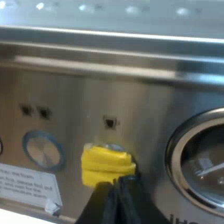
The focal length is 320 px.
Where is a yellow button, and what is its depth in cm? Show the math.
Location: (106, 164)
Endpoints: (81, 166), (136, 166)
Size in pixels = 136 - 81 = 55 px
Actual size ≈ 2.2 cm
Distance from the camera = focal length * actual size / size in pixels = 320 * 2.2 / 55 = 12.8 cm
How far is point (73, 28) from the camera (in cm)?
10.9
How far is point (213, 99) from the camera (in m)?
0.103
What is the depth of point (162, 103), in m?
0.110
